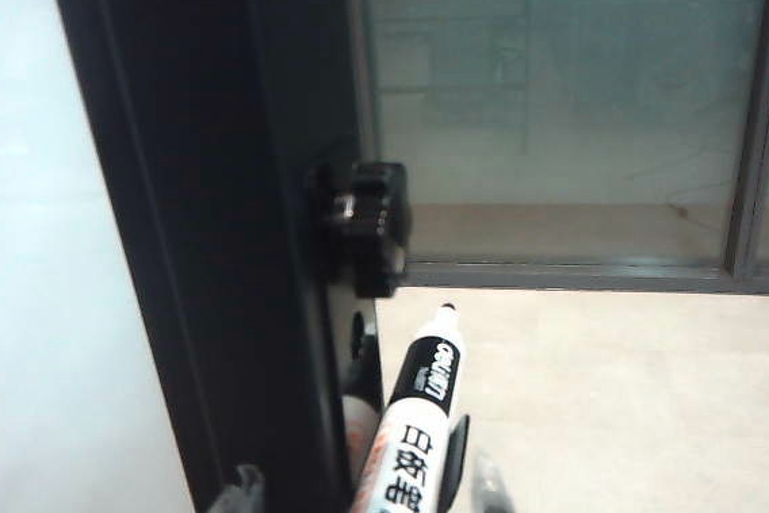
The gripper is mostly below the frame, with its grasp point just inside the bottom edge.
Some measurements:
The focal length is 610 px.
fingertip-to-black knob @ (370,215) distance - 43 mm
